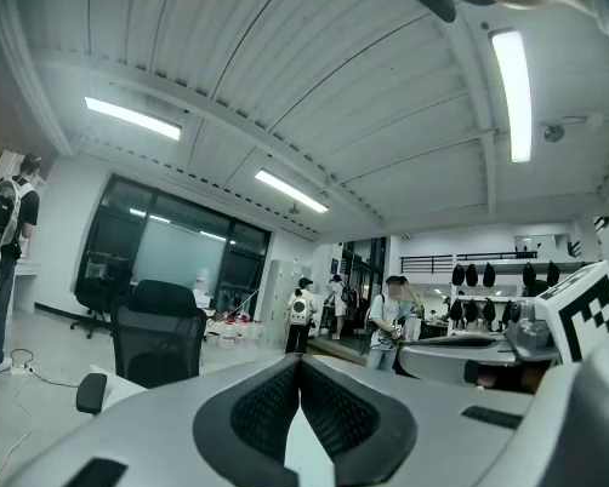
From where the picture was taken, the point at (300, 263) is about 3.97 m away.
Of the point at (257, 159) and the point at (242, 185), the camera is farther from the point at (242, 185).
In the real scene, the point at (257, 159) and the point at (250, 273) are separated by 2.44 m, point to point.
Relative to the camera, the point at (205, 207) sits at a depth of 3.57 m.
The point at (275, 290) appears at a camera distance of 3.49 m.
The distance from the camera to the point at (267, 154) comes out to 2.39 m.
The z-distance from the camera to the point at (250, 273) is 3.97 m.
